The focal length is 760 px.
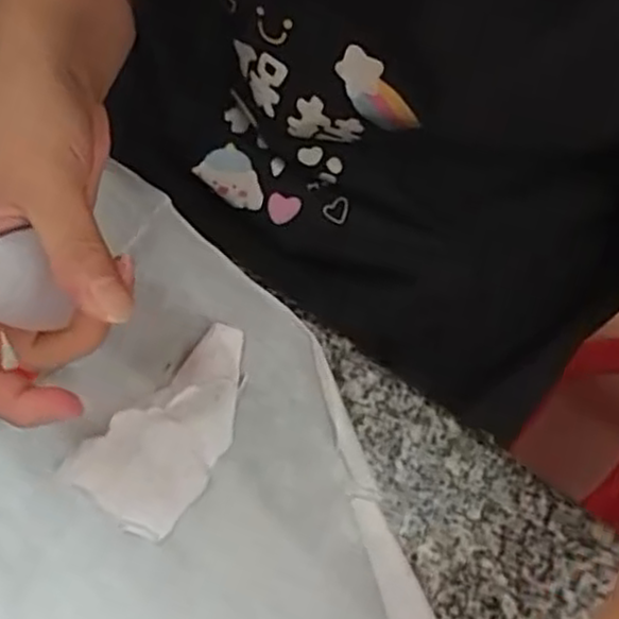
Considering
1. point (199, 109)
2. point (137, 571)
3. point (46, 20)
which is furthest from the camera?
point (199, 109)

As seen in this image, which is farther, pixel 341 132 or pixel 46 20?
pixel 341 132

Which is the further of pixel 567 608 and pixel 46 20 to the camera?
pixel 567 608

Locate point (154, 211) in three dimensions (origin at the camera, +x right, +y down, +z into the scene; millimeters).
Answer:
(-68, -43, 327)

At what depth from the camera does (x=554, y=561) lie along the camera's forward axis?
30.7 cm

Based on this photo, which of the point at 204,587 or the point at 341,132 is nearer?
the point at 204,587

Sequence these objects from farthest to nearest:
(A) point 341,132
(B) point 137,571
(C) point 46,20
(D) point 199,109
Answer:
(D) point 199,109 > (A) point 341,132 > (B) point 137,571 > (C) point 46,20

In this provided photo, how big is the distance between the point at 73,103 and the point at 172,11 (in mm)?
93

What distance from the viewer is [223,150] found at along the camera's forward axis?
382mm

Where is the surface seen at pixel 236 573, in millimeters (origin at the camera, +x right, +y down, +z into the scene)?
(-29, 102, 296)

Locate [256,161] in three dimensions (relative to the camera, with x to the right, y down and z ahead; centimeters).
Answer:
(-2.8, -7.6, 38.6)

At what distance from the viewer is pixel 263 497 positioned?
0.998 ft

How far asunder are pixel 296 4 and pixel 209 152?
108mm

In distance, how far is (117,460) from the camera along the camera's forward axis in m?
0.29

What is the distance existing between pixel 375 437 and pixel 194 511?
0.08 meters

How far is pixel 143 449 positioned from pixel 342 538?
0.09m

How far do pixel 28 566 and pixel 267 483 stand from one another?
0.10 m

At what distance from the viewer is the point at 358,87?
0.983 feet

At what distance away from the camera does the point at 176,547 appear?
295 millimetres

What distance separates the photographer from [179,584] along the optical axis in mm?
293

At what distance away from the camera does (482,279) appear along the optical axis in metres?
0.39

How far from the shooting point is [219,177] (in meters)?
0.39

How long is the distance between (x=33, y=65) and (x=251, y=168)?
0.500ft
